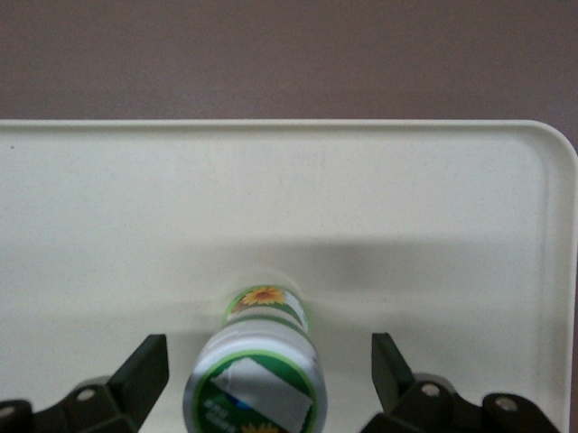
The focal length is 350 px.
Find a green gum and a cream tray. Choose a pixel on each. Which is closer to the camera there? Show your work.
Green gum: pixel (257, 370), depth ≈ 12.8 cm
Cream tray: pixel (361, 207), depth ≈ 21.1 cm
Comparison: 12.8 < 21.1
Closer: green gum
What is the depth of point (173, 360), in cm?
21.3
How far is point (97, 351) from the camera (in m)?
0.211
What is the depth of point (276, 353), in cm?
12.8
